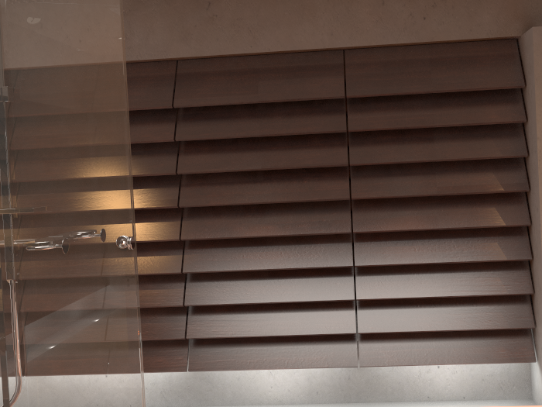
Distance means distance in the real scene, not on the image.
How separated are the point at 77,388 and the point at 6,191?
24.7 inches

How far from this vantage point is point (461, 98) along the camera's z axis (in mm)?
3789

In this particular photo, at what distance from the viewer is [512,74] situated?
3700 millimetres

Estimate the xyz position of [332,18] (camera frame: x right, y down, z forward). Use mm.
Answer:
(349, -1044, 3850)

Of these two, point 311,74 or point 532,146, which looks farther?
point 311,74

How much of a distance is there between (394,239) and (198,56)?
1.54 m

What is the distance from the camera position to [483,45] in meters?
3.81

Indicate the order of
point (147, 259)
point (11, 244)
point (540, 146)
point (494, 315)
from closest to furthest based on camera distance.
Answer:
point (11, 244), point (540, 146), point (494, 315), point (147, 259)

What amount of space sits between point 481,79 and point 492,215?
75cm

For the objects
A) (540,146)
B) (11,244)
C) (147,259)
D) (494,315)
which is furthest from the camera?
(147,259)

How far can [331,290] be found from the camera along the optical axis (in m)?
3.89

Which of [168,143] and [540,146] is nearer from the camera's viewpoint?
[540,146]

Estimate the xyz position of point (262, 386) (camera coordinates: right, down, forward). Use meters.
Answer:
(-0.05, 1.09, 4.13)

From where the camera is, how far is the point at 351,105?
3869mm

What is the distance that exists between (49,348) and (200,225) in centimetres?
225

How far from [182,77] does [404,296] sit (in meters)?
1.79

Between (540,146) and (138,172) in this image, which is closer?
(540,146)

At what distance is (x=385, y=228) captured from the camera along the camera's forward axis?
3.81 meters

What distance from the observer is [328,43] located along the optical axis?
3861mm

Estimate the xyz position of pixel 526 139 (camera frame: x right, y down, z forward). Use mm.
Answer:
(1416, -356, 3737)

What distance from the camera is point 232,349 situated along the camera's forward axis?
4.02 meters

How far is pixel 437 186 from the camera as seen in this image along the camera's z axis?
3776 millimetres

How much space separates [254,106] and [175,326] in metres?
1.35
